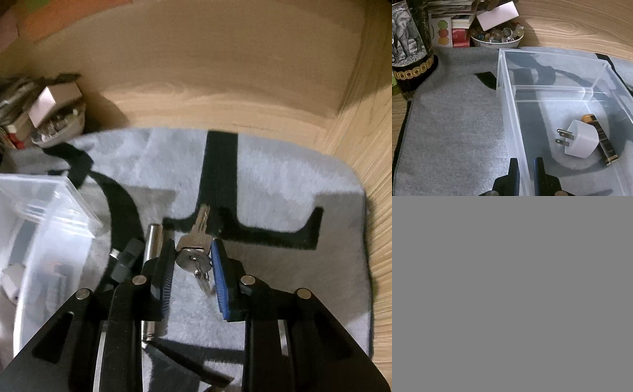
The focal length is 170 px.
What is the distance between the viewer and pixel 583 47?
43.4cm

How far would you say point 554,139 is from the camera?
20.2cm

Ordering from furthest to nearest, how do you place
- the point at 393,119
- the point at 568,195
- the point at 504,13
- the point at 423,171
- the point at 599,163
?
1. the point at 504,13
2. the point at 393,119
3. the point at 599,163
4. the point at 423,171
5. the point at 568,195

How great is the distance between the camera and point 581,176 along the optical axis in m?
0.168

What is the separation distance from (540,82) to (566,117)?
63mm

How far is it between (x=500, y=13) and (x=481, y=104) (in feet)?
0.572

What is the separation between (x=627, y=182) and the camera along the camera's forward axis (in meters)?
0.158

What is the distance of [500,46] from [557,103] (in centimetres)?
14.4

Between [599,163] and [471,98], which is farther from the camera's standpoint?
[471,98]

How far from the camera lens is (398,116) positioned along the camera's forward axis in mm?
215

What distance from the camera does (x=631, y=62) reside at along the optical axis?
381 mm

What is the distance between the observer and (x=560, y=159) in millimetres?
184

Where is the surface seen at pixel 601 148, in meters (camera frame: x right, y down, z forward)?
(0.117, 0.064, 0.188)

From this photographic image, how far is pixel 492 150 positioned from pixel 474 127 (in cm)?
4.0

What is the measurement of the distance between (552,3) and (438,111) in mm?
332

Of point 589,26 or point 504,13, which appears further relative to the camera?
point 589,26

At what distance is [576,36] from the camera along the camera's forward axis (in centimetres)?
40.8

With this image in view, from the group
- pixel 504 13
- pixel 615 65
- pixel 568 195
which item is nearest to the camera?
pixel 568 195

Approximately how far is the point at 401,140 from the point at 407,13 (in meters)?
0.157

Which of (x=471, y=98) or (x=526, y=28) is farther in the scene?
(x=526, y=28)

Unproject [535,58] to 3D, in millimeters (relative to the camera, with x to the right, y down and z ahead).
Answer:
(28, -50, 206)

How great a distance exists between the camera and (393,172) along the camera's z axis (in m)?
0.149

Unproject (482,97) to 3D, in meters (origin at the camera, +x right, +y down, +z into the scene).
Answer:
(-0.044, -0.001, 0.239)
